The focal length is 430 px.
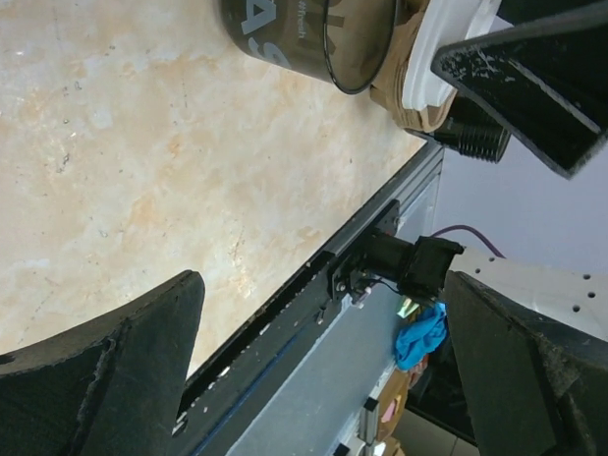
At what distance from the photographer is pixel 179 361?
4.95 inches

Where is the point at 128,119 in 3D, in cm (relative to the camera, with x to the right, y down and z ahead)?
(-10.3, -6.4, 25.3)

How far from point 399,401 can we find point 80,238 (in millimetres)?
3436

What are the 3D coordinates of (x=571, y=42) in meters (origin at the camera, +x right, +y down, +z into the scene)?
(0.100, -0.069, 0.152)

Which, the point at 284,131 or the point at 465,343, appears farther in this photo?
the point at 284,131

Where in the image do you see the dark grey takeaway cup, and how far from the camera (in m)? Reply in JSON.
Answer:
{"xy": [292, 31], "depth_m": 0.242}

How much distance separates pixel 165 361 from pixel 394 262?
0.49m

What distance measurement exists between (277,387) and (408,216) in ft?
1.27

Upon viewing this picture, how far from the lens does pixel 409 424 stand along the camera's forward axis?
4.11m

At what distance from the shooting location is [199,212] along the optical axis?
0.33 metres

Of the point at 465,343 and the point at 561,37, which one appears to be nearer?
the point at 465,343

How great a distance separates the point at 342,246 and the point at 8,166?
41.0 centimetres

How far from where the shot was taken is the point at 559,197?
2.424 feet

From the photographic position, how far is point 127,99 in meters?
0.25

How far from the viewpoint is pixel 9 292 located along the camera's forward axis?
230 millimetres

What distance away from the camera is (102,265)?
27.2 cm

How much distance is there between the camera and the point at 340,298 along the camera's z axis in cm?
59.3

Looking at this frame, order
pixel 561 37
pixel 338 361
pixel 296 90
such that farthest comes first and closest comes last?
pixel 338 361 → pixel 296 90 → pixel 561 37
